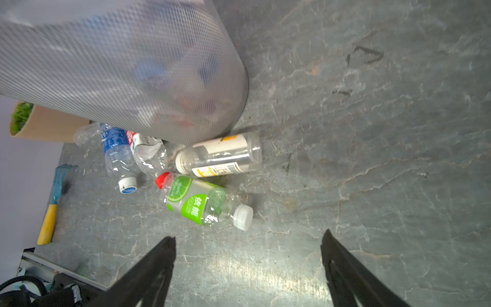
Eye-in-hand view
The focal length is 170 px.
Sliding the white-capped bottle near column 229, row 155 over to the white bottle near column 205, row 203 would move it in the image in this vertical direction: down.
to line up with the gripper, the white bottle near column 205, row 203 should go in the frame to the right.
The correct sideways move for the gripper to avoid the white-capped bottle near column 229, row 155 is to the right.
